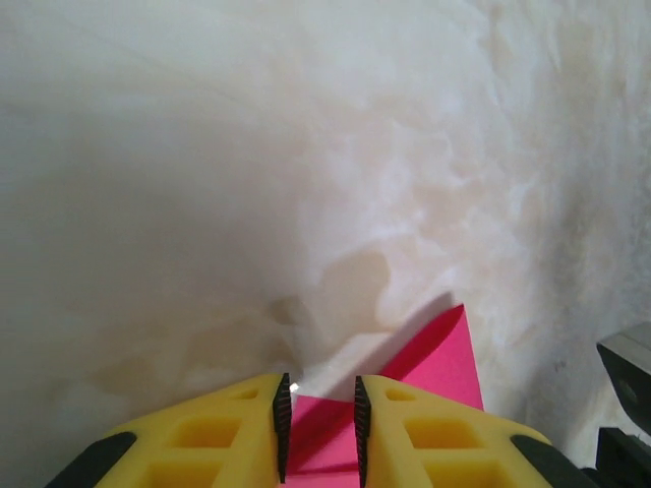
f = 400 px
farther from viewpoint the point at (436,94) vs the point at (476,314) ... The point at (476,314).
farther from lens, the point at (368,184) or the point at (184,203) ... The point at (368,184).
range delta the point at (309,154) minus the point at (113,366) ... 0.02 m.
distance between the point at (368,184) and the point at (476,314) ... 0.07 m.
measured depth of the point at (457,443) ... 0.07 m.
